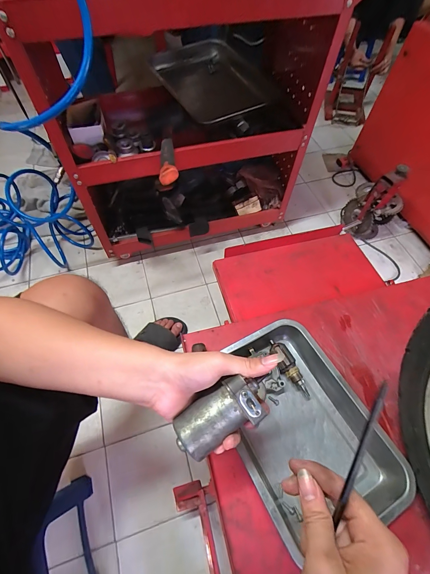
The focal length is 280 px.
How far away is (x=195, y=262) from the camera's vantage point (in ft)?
3.381

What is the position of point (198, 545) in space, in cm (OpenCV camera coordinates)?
(-3.8, 58.6, 62.5)

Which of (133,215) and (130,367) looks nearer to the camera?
(130,367)

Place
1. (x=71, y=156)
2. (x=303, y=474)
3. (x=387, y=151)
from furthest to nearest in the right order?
(x=387, y=151) → (x=71, y=156) → (x=303, y=474)

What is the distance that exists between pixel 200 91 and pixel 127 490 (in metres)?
1.235

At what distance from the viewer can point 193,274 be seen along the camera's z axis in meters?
1.009

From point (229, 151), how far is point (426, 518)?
84.2cm

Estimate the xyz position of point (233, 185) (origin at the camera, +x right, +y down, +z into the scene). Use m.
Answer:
(0.068, -0.380, 1.036)

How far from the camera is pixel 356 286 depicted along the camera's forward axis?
0.606 metres

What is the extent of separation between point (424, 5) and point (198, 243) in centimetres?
156.4

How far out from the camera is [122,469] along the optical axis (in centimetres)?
70.1

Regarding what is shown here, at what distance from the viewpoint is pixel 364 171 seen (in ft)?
4.264

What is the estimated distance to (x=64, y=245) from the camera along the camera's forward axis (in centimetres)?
107.2

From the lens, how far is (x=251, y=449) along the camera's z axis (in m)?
0.438

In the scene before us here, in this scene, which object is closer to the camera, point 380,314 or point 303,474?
point 303,474

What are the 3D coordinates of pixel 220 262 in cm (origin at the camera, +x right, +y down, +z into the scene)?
(1.3, -5.9, 65.4)

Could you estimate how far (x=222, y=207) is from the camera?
1.036 metres

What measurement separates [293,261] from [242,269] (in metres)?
0.125

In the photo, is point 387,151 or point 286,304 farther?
point 387,151

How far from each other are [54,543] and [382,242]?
1.361 meters

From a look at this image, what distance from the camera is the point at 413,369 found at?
41.2cm

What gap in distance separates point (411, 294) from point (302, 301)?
0.771 ft

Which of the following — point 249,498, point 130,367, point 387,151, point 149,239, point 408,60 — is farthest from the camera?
point 387,151
